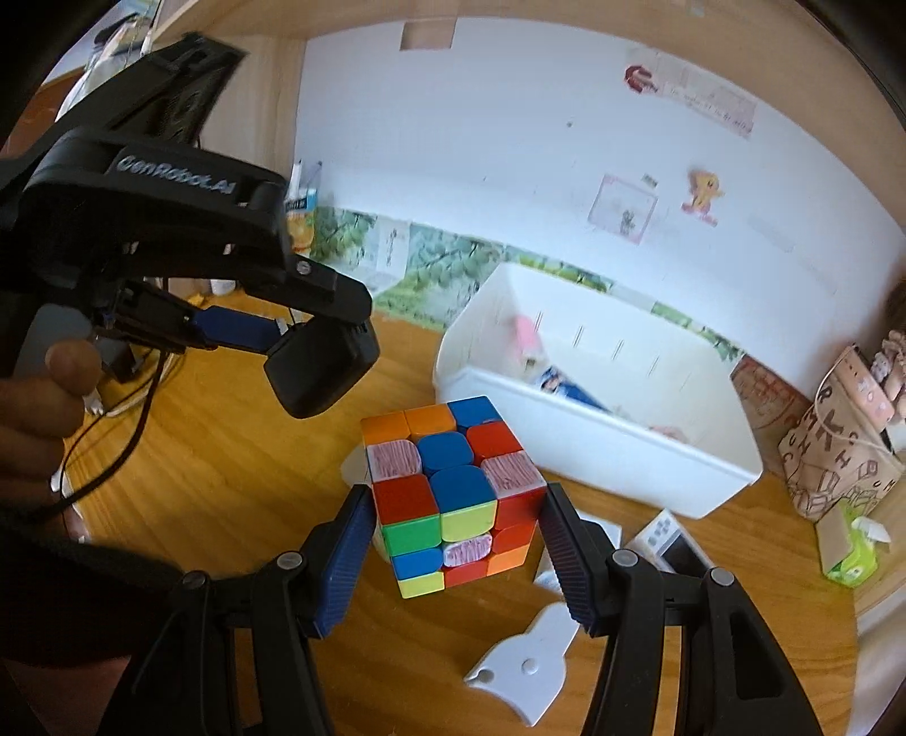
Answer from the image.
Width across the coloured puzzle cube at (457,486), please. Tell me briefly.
Something like 2.2 inches.
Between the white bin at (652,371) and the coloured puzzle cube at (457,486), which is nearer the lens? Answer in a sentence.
The closer one is the coloured puzzle cube.
